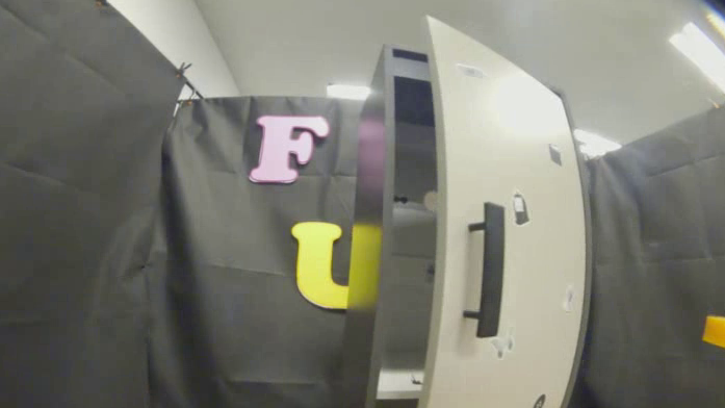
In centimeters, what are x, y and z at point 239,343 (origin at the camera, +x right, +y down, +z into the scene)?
(-39.8, 51.6, 94.5)

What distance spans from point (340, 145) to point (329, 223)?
39.5cm

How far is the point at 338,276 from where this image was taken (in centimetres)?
113.2

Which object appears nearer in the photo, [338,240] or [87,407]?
[87,407]

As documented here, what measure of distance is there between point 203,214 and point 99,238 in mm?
414

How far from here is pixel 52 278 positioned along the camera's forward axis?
537 millimetres

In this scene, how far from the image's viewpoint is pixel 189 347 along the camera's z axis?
2.973ft

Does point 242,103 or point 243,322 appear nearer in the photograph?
point 243,322

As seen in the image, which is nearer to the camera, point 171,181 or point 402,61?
point 402,61

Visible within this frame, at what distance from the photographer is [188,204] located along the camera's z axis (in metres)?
1.11

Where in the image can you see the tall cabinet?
(367, 294)

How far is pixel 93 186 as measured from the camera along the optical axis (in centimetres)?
74.0

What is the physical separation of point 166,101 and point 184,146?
0.827 feet

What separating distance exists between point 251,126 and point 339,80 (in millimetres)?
2221

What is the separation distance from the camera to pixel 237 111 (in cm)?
136.9

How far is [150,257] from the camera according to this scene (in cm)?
98.9

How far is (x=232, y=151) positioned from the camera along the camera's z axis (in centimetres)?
127.4

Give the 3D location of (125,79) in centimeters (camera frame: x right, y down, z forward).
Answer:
(-78.5, -54.3, 87.2)
